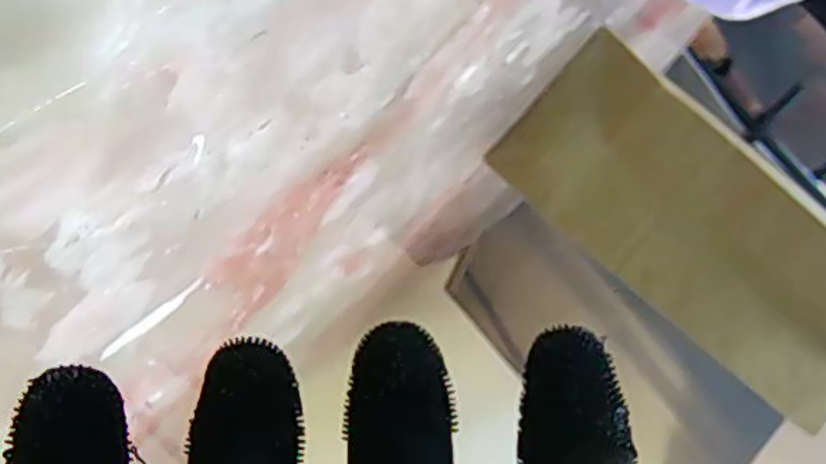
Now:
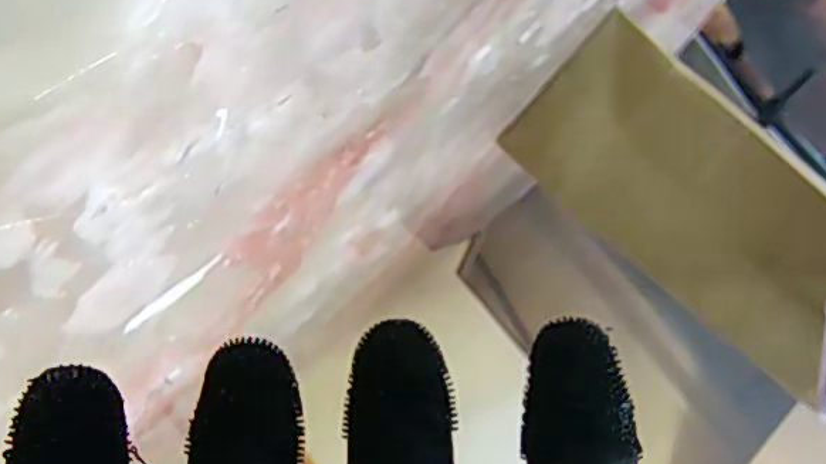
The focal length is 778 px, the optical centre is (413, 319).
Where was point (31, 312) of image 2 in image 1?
[2, 343]
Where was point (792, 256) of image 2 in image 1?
[781, 274]
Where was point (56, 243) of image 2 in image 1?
[26, 273]
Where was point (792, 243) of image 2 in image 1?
[781, 261]
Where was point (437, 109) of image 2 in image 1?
[424, 129]
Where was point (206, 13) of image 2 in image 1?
[180, 40]
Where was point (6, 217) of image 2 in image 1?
out of view
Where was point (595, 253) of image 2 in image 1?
[584, 268]
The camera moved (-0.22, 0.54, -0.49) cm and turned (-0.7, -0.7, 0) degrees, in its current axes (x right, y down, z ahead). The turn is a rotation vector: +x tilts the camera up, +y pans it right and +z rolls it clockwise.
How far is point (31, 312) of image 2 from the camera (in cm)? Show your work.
Same point in image 1: (2, 343)
Lens distortion: small
Without the rotation = (2, 343) rotated by (0.7, 0.7, 0) degrees = (14, 333)
Shift in y = 333 - 312 = 21 px
Pixels from centre = 333 - 319 = 14 px
Depth = (focal length × move down - pixels from centre × move ahead) / shift = (778 × 0.54 - 14 × (-0.49)) / 21 = (420.12 - (-6.86)) / 21 = 426.98 / 21 = 20.3 cm
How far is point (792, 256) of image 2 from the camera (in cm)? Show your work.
Same point in image 1: (781, 274)
Lens distortion: small
Without the rotation = (781, 274) rotated by (0.7, 0.7, 0) degrees = (793, 264)
Shift in y = 264 - 256 = 8 px, too small to triangulate
Depth ≈ 47.5 cm
